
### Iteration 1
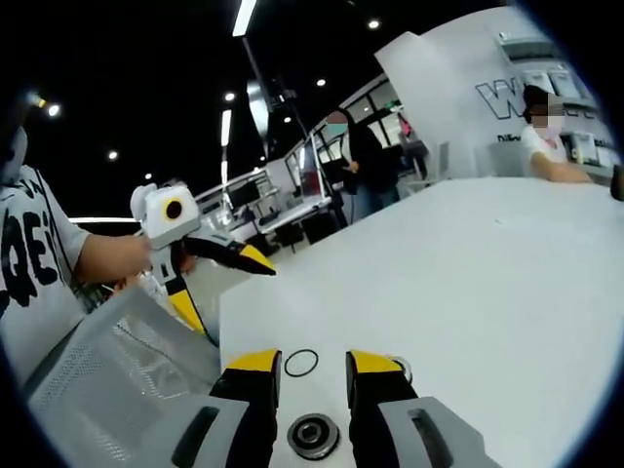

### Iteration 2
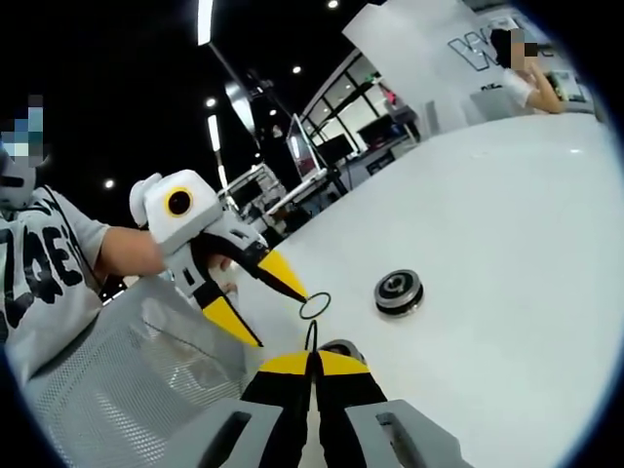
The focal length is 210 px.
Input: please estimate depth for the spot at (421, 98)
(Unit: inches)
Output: 62.8in.
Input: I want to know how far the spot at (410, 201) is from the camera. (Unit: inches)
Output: 13.3in.
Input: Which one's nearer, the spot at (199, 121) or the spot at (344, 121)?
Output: The spot at (199, 121).
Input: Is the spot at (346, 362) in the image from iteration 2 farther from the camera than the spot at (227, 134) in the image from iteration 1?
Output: No.
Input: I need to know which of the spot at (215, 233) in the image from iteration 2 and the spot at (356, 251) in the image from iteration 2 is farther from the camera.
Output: The spot at (356, 251) in the image from iteration 2.
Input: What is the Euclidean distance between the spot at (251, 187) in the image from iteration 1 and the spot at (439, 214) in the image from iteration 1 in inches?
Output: 133.5in.
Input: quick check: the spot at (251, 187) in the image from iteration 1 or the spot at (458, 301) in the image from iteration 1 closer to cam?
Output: The spot at (458, 301) in the image from iteration 1.
